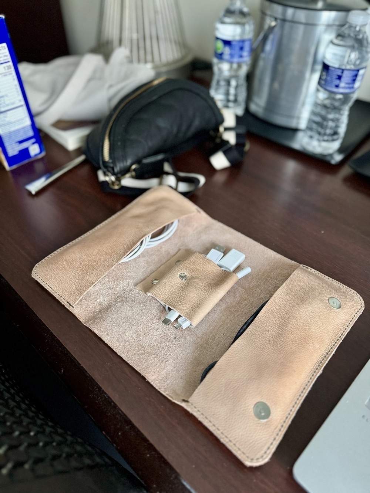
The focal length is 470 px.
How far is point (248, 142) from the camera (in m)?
0.728
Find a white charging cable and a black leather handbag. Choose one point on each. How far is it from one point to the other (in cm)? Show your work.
White charging cable: at (152, 241), depth ≈ 54.0 cm
Black leather handbag: at (159, 137), depth ≈ 64.2 cm
Gap in the image plane ≈ 14.4 cm
Depth gap = 64.2 - 54.0 = 10.2 cm
Straight-line distance = sqrt(gap in the image plane^2 + depth gap^2) = sqrt(14.4^2 + 10.2^2) = 17.6 cm
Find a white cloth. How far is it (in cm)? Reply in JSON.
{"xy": [80, 85], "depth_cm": 73.4}
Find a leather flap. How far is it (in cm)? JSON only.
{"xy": [275, 364], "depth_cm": 42.8}
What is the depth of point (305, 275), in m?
0.499
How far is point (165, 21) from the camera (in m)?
0.830
